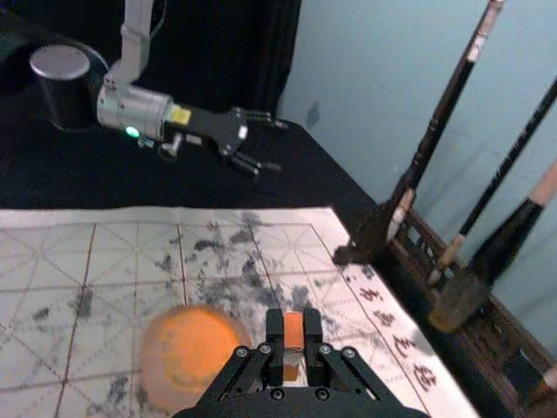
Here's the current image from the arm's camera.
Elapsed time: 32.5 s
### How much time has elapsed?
32.5 seconds have elapsed.

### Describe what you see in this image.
A black gripper holds something orange above a white gridded mat with ink stains and an orange and whitish round object, while another robot arm stands at the back and large brushes hang along the right by a pale blue wall.

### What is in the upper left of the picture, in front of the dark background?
A robot arm with a gripper

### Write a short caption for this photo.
A robot gripper reaches over a stained sheet of calligraphy practice grid, with brushes hanging nearby.

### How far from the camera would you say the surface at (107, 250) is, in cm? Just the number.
39.1

